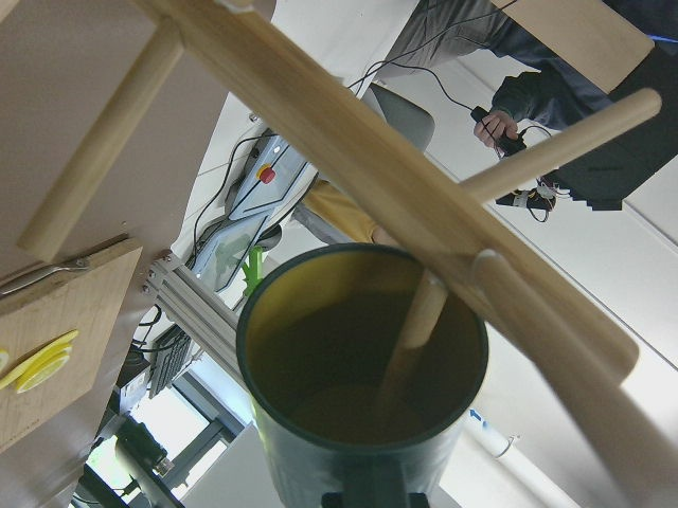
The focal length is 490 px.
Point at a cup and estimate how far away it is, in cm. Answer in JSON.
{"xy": [321, 323], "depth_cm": 19.0}
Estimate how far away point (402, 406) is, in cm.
19.7
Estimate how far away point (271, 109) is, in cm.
14.6
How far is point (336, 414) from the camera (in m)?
0.205
